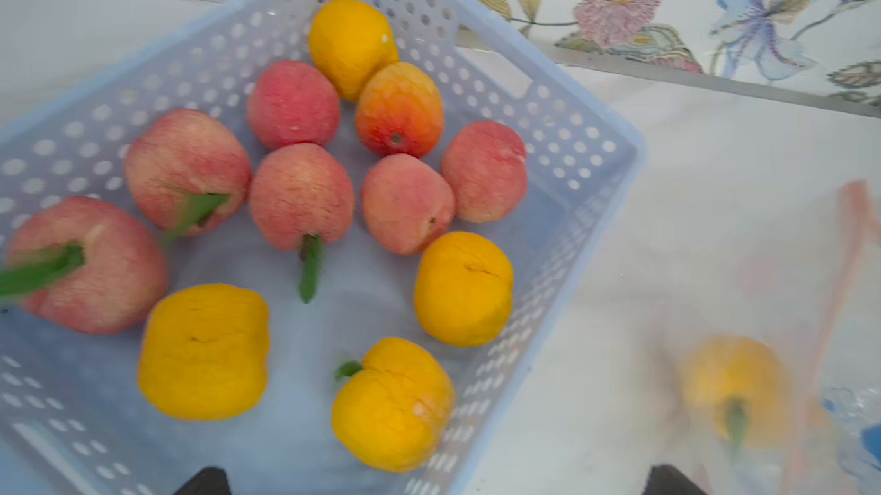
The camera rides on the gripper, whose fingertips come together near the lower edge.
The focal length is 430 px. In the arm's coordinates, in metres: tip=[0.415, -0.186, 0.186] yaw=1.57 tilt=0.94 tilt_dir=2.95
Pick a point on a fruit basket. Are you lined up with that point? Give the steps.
Fruit basket: at (27, 381)
Going straight down, the gripper lands at: (363, 480)
Gap right in the picture ≈ -0.164 m
Gap up in the picture ≈ 0.041 m
Picture right, in the arm's axes = (cos(yaw), sin(yaw)) = (cos(1.57), sin(1.57)) = (0.001, 1.000)
Picture up, in the arm's axes = (-sin(yaw), cos(yaw)) = (-1.000, 0.001)
Move = gap right * picture right + gap up * picture up = -0.164 * (0.001, 1.000) + 0.041 * (-1.000, 0.001) = (-0.041, -0.164) m
Target = tip + move = (0.415, -0.186) + (-0.041, -0.164) = (0.374, -0.350) m
Length of the move = sqrt((-0.041)^2 + (-0.164)^2) = 0.169 m
Lined up (within 0.02 m)? 0.169 >= 0.02, so no
